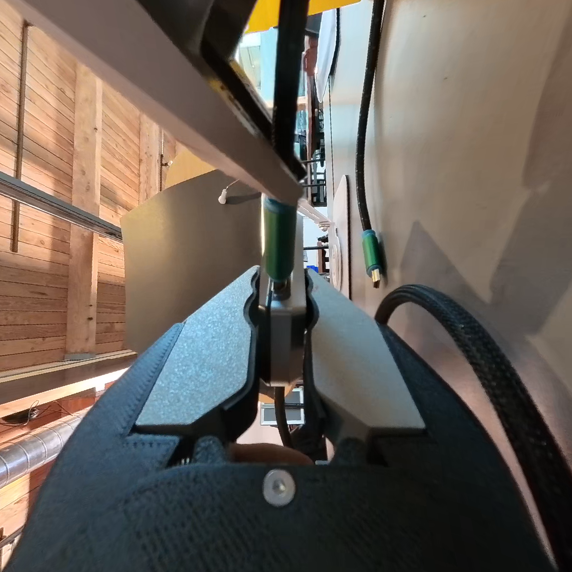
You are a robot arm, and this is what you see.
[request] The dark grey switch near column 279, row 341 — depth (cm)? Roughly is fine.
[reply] About 10 centimeters
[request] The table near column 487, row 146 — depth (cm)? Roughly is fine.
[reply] About 8 centimeters
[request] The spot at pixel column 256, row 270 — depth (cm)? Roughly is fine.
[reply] About 13 centimeters
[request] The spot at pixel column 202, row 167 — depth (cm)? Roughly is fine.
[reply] About 38 centimeters
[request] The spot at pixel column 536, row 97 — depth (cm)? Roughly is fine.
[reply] About 6 centimeters
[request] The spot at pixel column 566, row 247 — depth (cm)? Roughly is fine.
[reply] About 6 centimeters
